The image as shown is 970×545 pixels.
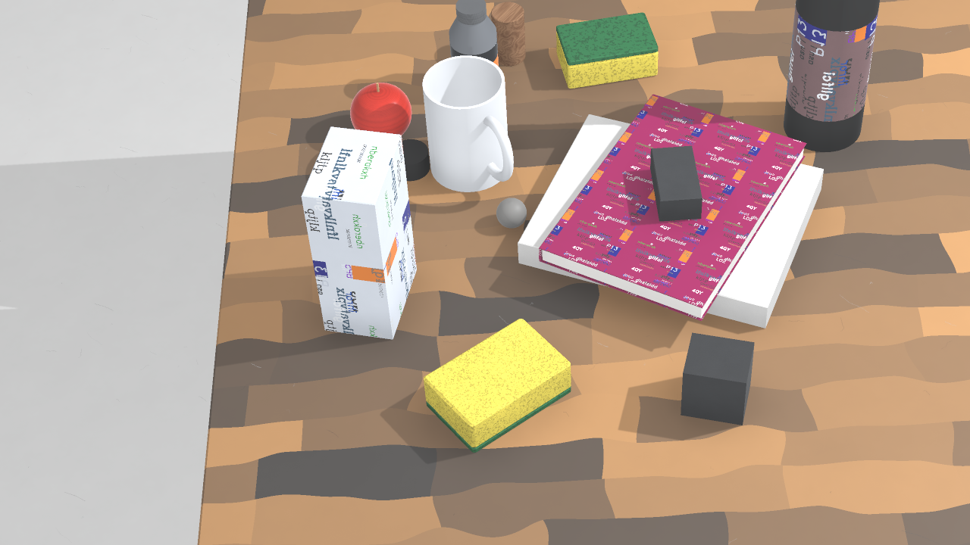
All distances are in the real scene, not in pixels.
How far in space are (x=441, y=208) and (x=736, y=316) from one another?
1.015 feet

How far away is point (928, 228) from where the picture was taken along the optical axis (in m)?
1.61

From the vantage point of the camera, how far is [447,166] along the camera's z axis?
1.66 metres

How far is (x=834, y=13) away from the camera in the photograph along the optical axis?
156.7cm

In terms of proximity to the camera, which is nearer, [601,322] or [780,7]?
[601,322]

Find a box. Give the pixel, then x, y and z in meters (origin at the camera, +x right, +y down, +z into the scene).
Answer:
(361, 232), at (-0.104, -0.034, 1.454)

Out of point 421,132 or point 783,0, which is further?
point 783,0

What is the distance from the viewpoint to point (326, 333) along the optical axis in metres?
1.56

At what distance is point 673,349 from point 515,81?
39.5 cm

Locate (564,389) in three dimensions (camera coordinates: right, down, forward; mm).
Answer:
(68, 101, 1488)

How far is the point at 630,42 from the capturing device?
5.778ft

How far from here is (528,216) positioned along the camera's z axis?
165.0 centimetres

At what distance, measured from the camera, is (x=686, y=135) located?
5.410ft

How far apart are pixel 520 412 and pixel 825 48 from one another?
0.45m

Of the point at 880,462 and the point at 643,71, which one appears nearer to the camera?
the point at 880,462

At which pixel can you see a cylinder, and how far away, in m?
[509, 32], 1.770 m

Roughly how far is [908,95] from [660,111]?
0.873 feet

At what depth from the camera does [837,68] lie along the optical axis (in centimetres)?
161.3

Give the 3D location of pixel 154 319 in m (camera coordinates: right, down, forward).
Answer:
(-0.500, 0.070, 2.612)
